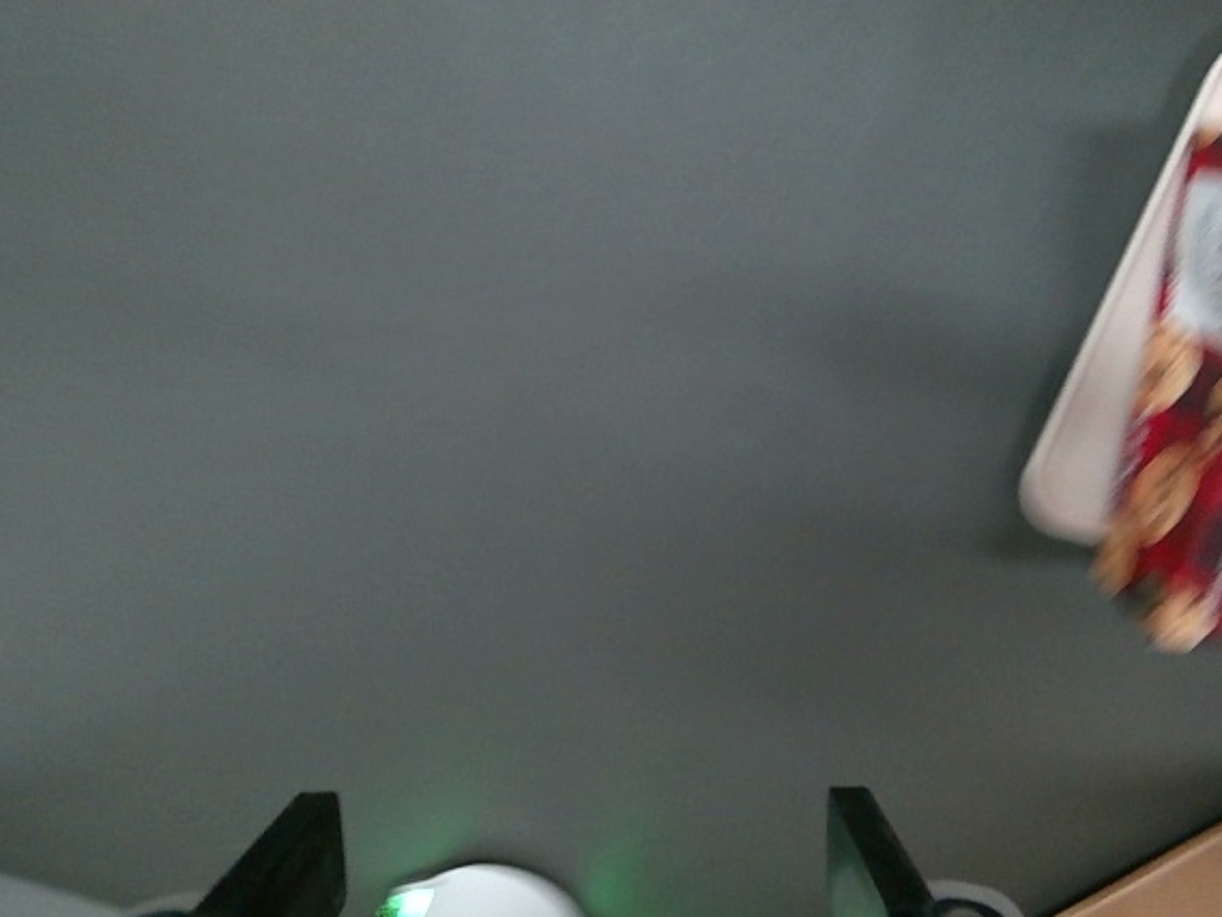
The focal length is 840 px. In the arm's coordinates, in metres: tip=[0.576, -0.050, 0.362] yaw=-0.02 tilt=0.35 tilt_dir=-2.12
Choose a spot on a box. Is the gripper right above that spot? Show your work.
Box: at (1214, 387)
Where the gripper would land: (724, 343)
Offset right in the image ≈ 0.227 m
Offset up in the image ≈ 0.007 m, after correcting for the viewing angle (in raw pixels, the point is below the landing spot)
Image right, in the arm's axes = (cos(yaw), sin(yaw)) = (cos(-0.02), sin(-0.02)) = (1.000, -0.020)
Image up, in the arm's axes = (-sin(yaw), cos(yaw)) = (0.020, 1.000)
Move = offset right · image right + offset up · image up = 0.227 · (1.000, -0.020) + 0.007 · (0.020, 1.000) = (0.227, 0.002) m
Target = tip + move = (0.576, -0.050) + (0.227, 0.002) = (0.803, -0.048) m
Distance to move = √(0.227² + 0.002²) = 0.227 m
Lined up (within 0.02 m)? 0.227 ≥ 0.02, so no
